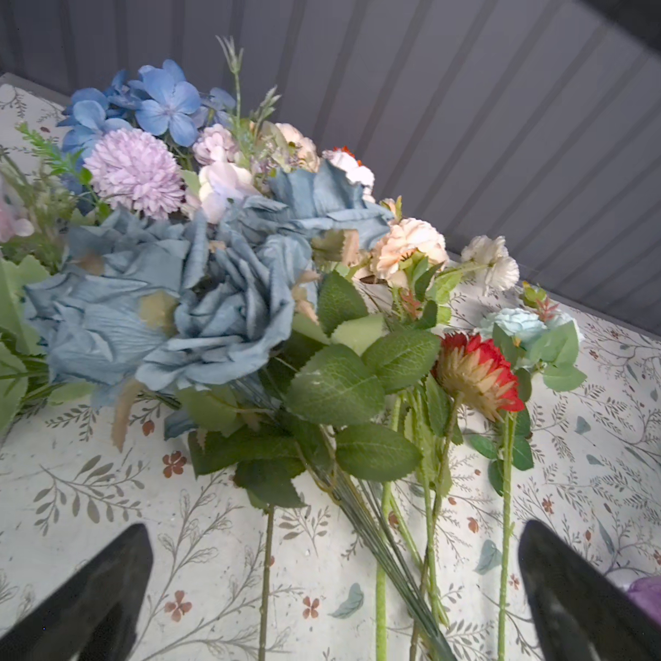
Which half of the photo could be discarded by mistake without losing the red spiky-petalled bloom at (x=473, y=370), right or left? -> left
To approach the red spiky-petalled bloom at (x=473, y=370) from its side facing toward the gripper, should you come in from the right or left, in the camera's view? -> left
